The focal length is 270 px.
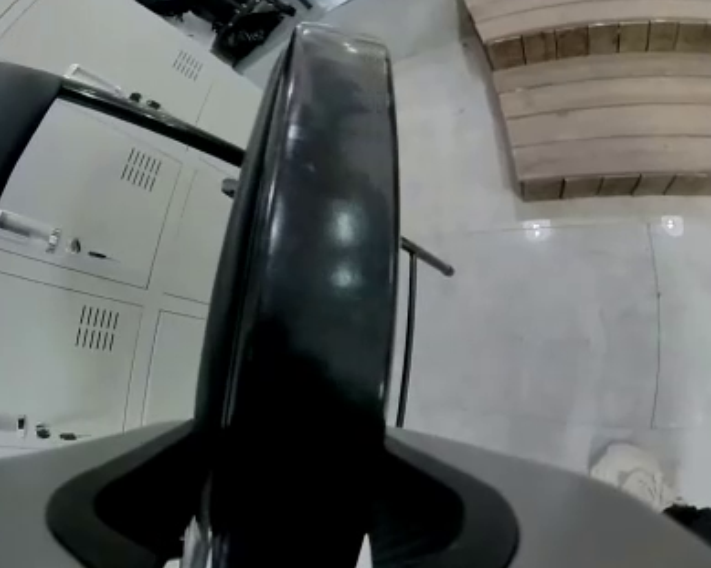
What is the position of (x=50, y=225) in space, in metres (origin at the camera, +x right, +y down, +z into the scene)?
(-0.438, -0.093, 0.243)

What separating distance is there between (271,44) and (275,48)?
6.8 cm

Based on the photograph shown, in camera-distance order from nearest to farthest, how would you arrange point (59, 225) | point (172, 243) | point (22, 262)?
1. point (22, 262)
2. point (59, 225)
3. point (172, 243)

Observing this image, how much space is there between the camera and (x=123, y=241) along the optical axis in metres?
0.351

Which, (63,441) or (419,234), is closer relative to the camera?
(63,441)

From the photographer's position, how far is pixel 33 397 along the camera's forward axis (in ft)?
0.683

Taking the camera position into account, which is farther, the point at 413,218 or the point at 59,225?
the point at 413,218

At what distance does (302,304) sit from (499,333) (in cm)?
66.4

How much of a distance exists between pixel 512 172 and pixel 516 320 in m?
0.377

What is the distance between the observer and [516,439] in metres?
0.548

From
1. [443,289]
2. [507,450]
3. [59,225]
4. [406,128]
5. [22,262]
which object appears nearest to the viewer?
[22,262]

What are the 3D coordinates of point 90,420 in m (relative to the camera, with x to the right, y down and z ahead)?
(-0.411, 0.229, 0.282)

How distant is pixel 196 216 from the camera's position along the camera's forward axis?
0.480m

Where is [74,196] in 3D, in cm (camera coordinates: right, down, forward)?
(-42.3, -14.5, 27.4)

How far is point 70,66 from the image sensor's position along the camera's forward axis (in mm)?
233

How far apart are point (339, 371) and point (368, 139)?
0.247 ft

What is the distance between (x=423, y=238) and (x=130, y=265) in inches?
27.83

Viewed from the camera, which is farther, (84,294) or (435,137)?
(435,137)

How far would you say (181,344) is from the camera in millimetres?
447

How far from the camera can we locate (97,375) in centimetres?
30.2

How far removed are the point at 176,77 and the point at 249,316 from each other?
0.669 m

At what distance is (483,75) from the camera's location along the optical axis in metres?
0.785

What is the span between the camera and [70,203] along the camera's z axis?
0.269 m
